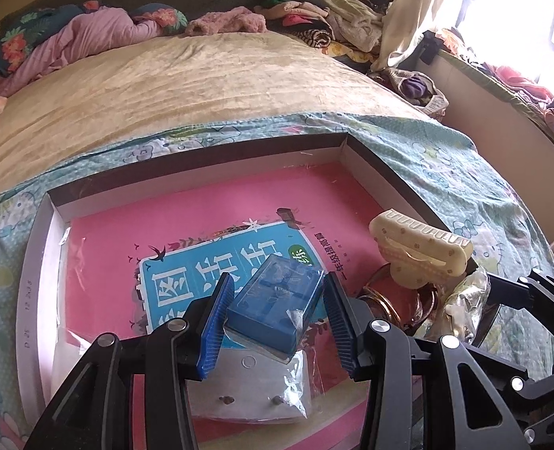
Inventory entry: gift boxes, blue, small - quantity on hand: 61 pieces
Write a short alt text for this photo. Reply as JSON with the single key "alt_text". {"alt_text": "A black gripper holding a small blue box above an open box with a pink printed bottom, with piles of clothes in the background"}
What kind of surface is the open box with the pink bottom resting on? A blue floral-patterned cloth
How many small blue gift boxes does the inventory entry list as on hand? The entry lists 61 pieces on hand.
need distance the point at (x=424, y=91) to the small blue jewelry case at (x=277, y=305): ~61.5 inches
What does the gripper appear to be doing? It appears to be picking up a small blue box from a larger open box, or placing it there.
